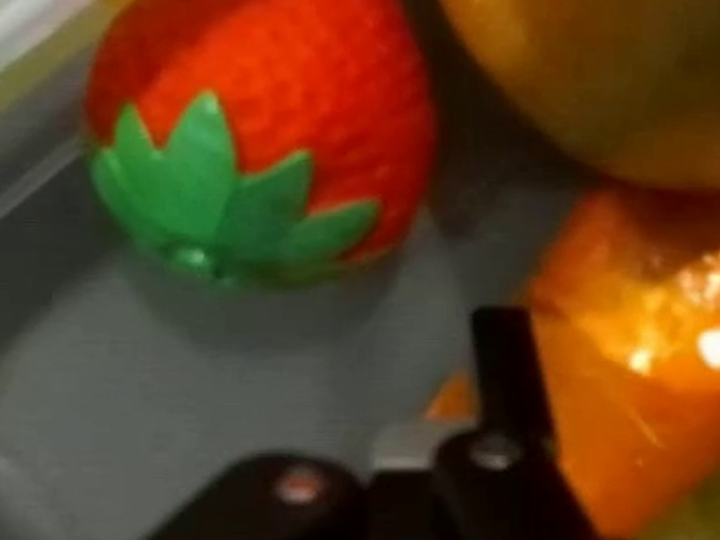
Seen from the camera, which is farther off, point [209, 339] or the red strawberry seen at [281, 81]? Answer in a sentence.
Of the pair point [209, 339] and the red strawberry seen at [281, 81], the one farther out is point [209, 339].

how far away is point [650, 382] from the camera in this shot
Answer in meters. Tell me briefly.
Measured from the camera, point [650, 382] is 0.165 meters away.

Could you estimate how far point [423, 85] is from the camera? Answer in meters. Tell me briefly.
Point [423, 85] is at a depth of 0.166 meters.

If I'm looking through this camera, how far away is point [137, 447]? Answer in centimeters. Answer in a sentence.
Relative to the camera, point [137, 447] sits at a depth of 19.8 centimeters.

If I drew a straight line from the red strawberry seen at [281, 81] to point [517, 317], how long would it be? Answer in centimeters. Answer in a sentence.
The straight-line distance between the red strawberry seen at [281, 81] and point [517, 317] is 4.0 centimeters.

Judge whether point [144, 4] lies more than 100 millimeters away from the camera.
yep

